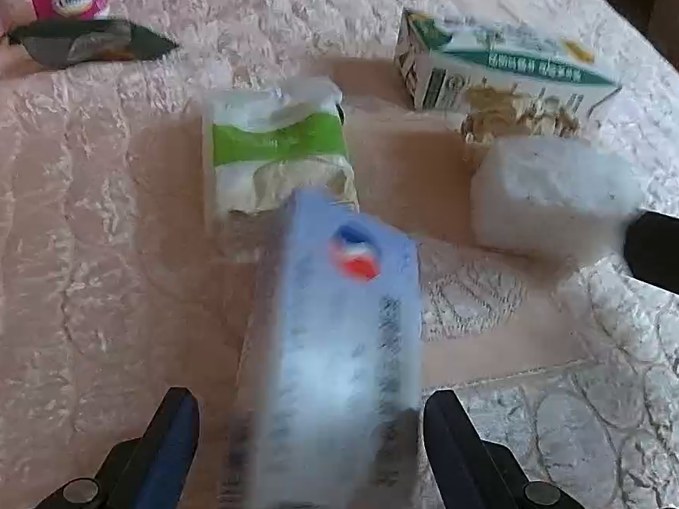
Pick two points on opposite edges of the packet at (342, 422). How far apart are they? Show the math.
Actual span ≈ 4.4 cm
Opposite edges: (233, 421), (417, 423)
Apparent span = sqrt((417 - 233)^2 + (423 - 421)^2) = 184 px
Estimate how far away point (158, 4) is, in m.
0.27
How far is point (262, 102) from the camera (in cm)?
18.9
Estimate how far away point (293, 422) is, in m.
0.10
